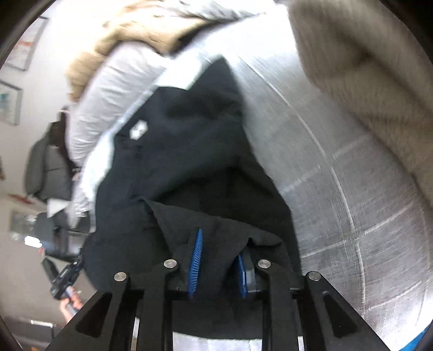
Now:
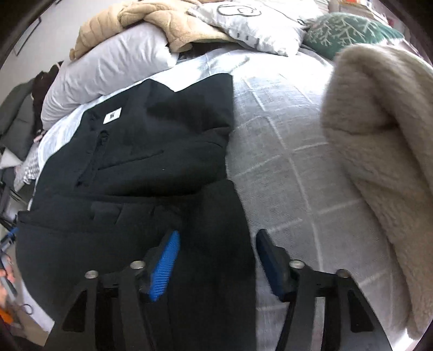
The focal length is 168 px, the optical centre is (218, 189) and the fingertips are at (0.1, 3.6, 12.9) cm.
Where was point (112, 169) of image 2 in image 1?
[155, 174]
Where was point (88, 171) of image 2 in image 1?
[135, 184]
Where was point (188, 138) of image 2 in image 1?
[208, 126]
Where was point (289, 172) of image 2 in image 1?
[300, 127]
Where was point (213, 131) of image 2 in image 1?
[225, 112]
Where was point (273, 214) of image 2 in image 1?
[296, 168]
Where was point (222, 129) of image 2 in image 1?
[232, 107]
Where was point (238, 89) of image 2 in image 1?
[234, 66]
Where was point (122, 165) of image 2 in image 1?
[162, 168]
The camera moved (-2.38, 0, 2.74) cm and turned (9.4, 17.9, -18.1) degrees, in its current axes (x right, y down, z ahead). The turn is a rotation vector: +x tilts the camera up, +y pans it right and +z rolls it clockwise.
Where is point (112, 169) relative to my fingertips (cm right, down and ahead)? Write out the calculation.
Match in image 1: (155, 174)
Lens distortion: too large to triangulate
Depth: about 20.2 cm
Right of the camera: about -14.9 cm
Down from the camera: about -2.8 cm
Offset = (right, down, depth) - fingertips = (-14.9, -2.8, 20.2) - (0.1, 3.6, 12.9) = (-15.0, -6.4, 7.3) cm
Between the fingers? no
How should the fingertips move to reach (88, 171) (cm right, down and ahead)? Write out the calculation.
Match in image 1: (135, 184)
Lens distortion: too large to triangulate
Depth: about 21.7 cm
Right of the camera: about -21.6 cm
Down from the camera: about -2.9 cm
Offset = (right, down, depth) - fingertips = (-21.6, -2.9, 21.7) - (0.1, 3.6, 12.9) = (-21.7, -6.5, 8.8) cm
Between the fingers? no
